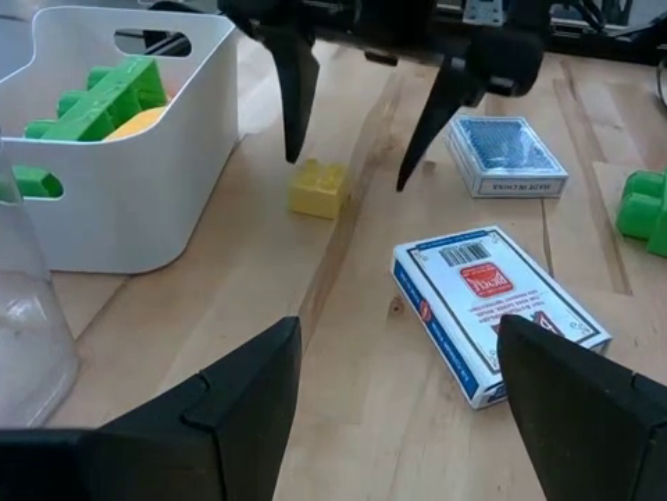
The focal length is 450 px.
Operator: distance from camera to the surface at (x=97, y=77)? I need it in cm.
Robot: 29.5 cm.
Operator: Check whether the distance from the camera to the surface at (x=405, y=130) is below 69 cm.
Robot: Yep.
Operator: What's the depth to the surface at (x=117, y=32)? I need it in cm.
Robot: 35.1 cm.
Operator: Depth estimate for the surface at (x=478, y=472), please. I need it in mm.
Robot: 170 mm.
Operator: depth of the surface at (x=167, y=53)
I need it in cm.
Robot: 34.5 cm.
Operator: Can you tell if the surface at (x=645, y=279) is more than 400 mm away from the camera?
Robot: Nope.
